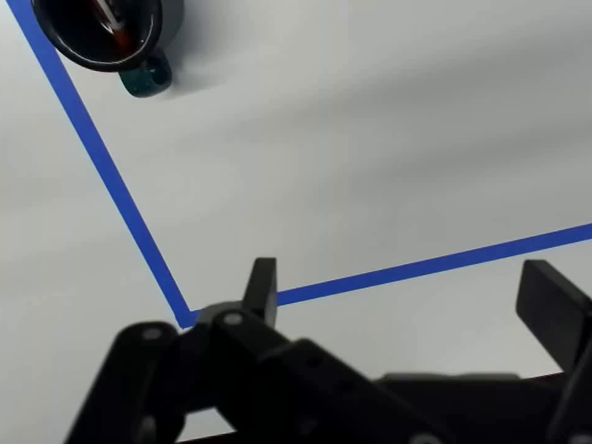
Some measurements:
Please tell me the depth of the point at column 589, row 37 as seen from the camera. Report lengths in mm. Use a full sentence.
Answer: The point at column 589, row 37 lies at roughly 443 mm from the camera.
How far away does the point at column 383, row 394 sit from the point where this was shot (mm)? Use a full sentence.
Answer: Seen from the camera, the point at column 383, row 394 lies at a depth of 80 mm.
Identify whichever of the point at column 58, row 360 and the point at column 480, row 234 lies farther from the camera. Use a full sentence.
Answer: Of the two, the point at column 58, row 360 and the point at column 480, row 234, the farther is the point at column 58, row 360.
Give me the depth of the point at column 47, row 277. Report lengths in mm. Use a full sentence.
Answer: Measured from the camera, the point at column 47, row 277 is 624 mm away.
Can you tell if the point at column 366, row 103 is more than 1000 mm away from the camera?
Answer: no
